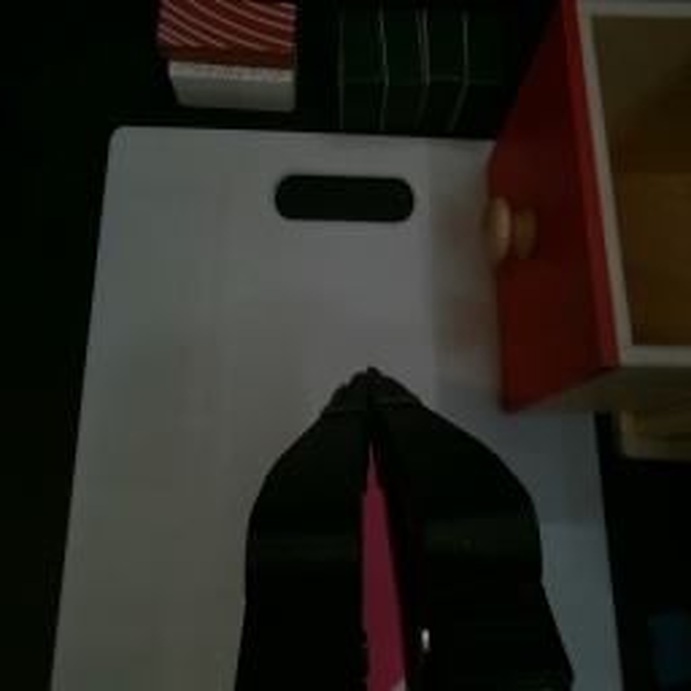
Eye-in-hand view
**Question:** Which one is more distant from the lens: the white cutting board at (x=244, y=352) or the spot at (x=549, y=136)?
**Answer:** The white cutting board at (x=244, y=352).

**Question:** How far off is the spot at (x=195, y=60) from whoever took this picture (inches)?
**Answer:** About 10.5 inches.

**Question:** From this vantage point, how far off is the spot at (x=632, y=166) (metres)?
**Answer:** About 0.271 metres.

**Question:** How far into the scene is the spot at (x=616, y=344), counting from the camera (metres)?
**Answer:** About 0.162 metres.

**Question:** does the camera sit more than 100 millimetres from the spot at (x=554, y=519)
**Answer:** Yes.

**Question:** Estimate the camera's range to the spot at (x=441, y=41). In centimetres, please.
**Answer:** About 25.3 centimetres.

